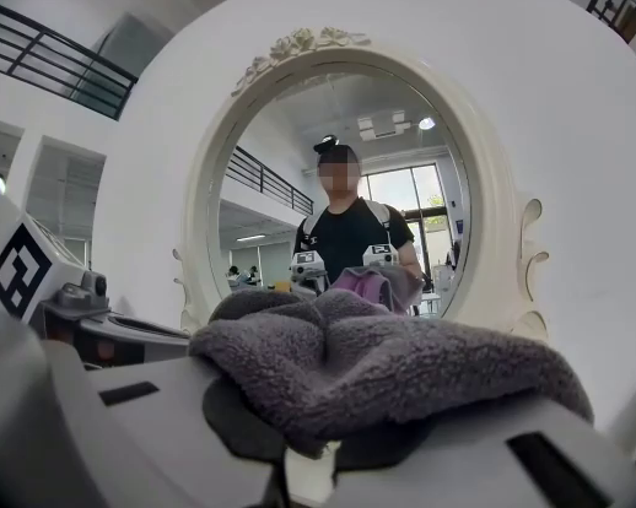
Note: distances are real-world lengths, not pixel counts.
The vector from the point at (284, 76) to the point at (481, 253) has a length of 47.6 centimeters.
Along the depth axis, the point at (183, 171) lies beyond the point at (284, 76) by 7.1 centimeters.
The point at (215, 160) and the point at (244, 75) sit about 20.4 centimeters from each other.
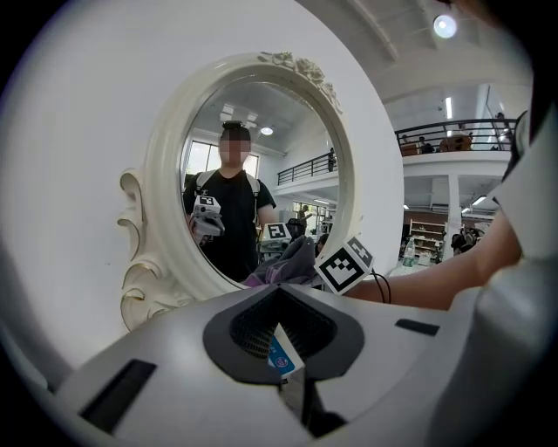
The vector from the point at (171, 281) to the point at (325, 267) has a length of 24.6 centimeters.
Along the depth axis, the point at (171, 281) lies beyond the point at (291, 333) by 7.5 centimeters.
The point at (324, 280) and the point at (345, 259) sit about 4.8 centimeters from each other.
